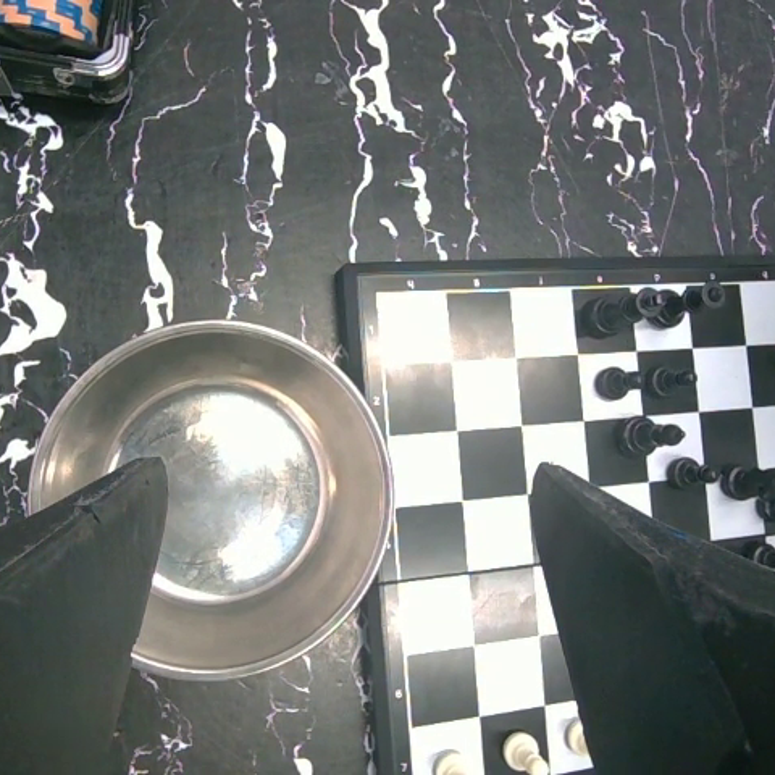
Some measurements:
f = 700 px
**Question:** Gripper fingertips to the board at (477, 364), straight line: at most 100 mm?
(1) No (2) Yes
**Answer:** 1

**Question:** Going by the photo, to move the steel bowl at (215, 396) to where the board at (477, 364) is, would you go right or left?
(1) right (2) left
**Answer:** 1

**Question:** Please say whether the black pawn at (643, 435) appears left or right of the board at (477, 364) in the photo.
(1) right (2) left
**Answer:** 1

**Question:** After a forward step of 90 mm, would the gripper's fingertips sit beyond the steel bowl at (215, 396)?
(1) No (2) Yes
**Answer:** 1

